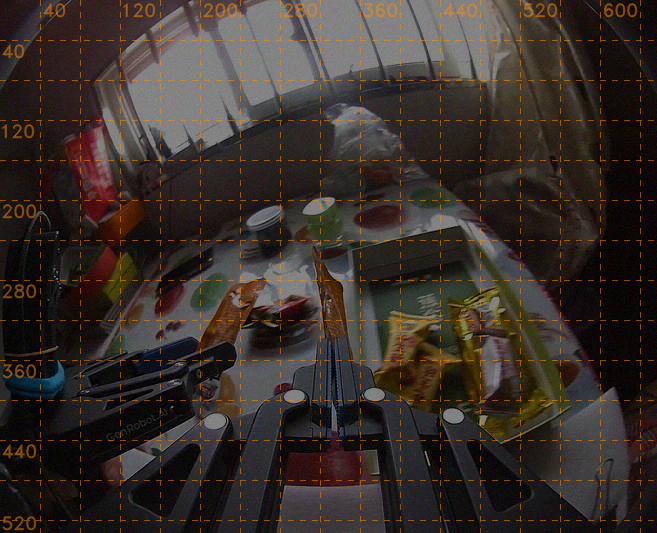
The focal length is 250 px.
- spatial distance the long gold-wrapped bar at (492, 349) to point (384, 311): 131 mm
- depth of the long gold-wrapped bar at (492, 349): 147 mm
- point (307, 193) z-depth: 631 mm
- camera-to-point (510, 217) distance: 471 mm
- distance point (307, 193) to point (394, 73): 428 mm
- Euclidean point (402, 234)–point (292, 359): 239 mm
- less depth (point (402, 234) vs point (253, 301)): point (253, 301)
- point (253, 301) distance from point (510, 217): 588 mm
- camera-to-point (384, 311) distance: 264 mm
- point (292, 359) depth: 254 mm
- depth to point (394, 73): 492 mm
